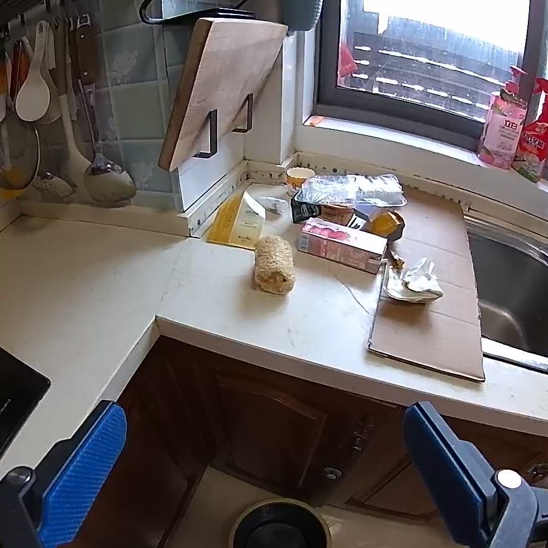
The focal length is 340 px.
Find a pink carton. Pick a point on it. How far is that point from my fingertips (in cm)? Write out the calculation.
Where the fingertips would meet: pixel (258, 397), depth ~ 13.1 cm
Pink carton: pixel (332, 241), depth ~ 50.6 cm
Forward = object depth - fingertip depth = 50.6 - 13.1 = 37.5 cm
Right of the fingertips ~ 11.0 cm
Down from the fingertips ~ -13.5 cm
Total distance = sqrt(forward**2 + right**2 + down**2) = sqrt(37.5**2 + 11.0**2 + (-13.5)**2) = 41.3 cm
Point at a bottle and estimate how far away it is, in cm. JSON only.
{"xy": [505, 118], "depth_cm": 53.6}
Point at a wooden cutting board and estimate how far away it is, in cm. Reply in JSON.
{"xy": [232, 55], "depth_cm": 37.2}
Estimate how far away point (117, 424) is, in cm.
10.2
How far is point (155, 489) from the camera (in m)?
0.62
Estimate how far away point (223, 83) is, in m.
0.41
